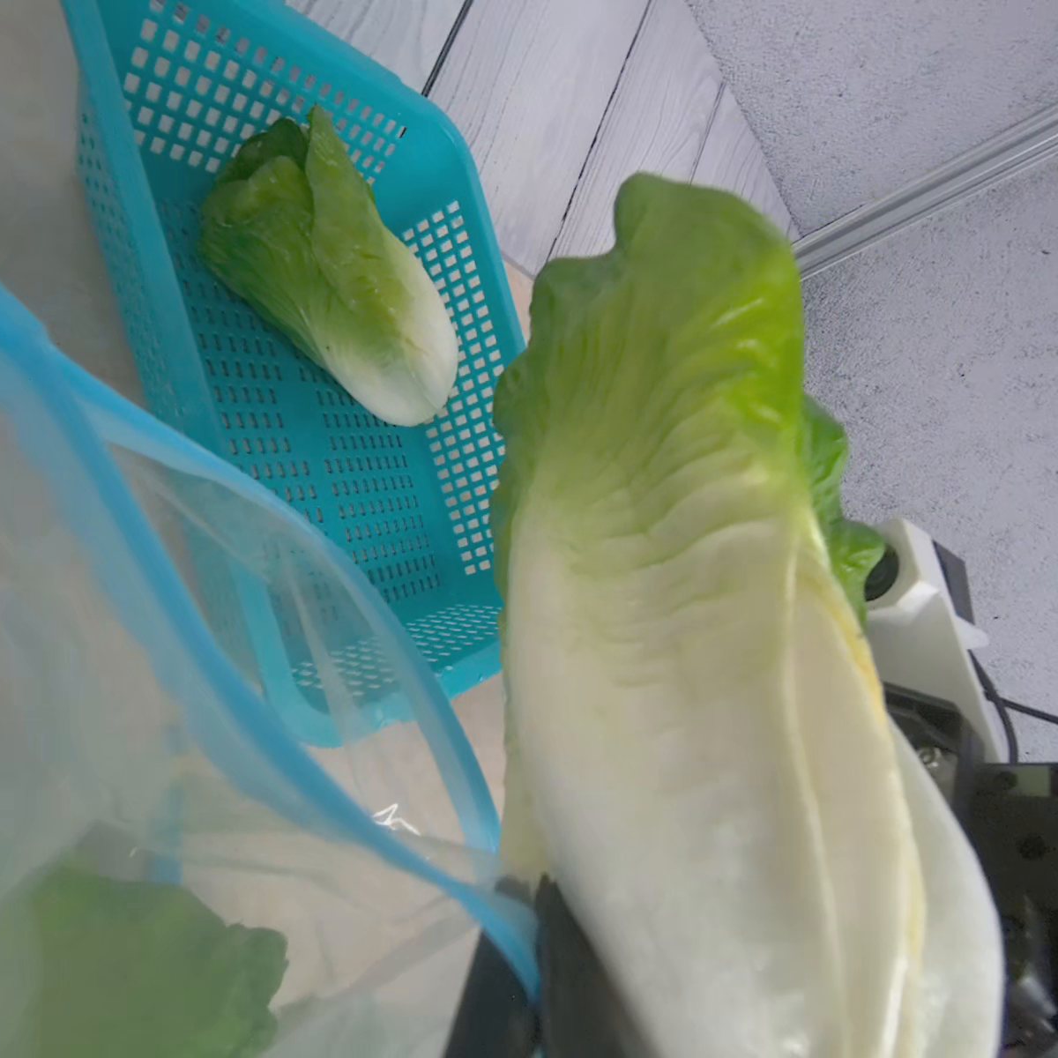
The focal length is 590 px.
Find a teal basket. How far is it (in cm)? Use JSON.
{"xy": [190, 71], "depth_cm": 29.1}
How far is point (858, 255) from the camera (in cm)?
69.6
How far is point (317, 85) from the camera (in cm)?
32.7
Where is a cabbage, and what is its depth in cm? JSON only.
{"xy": [296, 244], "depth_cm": 30.0}
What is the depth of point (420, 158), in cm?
40.2
